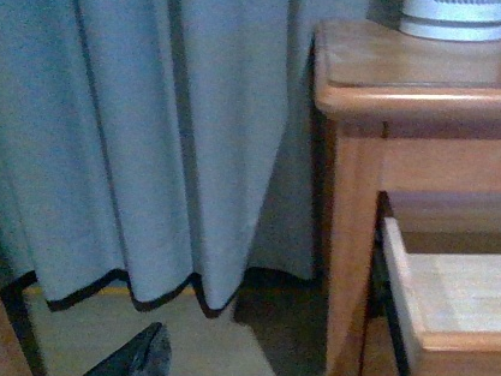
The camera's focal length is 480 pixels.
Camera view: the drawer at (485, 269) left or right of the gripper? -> right
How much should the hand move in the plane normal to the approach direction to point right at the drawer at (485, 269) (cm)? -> right 15.3 centimeters, then down 17.8 centimeters
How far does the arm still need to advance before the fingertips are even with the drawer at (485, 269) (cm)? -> 30.2 centimeters
